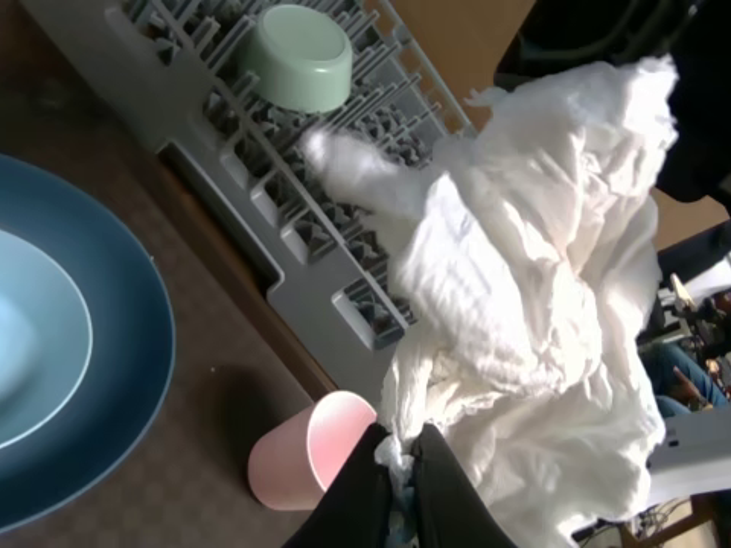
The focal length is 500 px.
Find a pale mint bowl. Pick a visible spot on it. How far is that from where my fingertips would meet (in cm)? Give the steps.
Where the fingertips would meet: at (394, 450), depth ≈ 9.5 cm
Pale mint bowl: at (296, 52), depth ≈ 47.4 cm
Forward = object depth − fingertip depth = 47.4 − 9.5 = 37.9 cm
Right of the fingertips ≈ -9.9 cm
Down from the fingertips ≈ -24.8 cm
Total distance = √(forward² + right² + down²) = √(37.9² + (-9.9)² + (-24.8)²) = 46.4 cm
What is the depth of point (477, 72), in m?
0.863
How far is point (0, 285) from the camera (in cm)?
27.5
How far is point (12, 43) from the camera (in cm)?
37.2
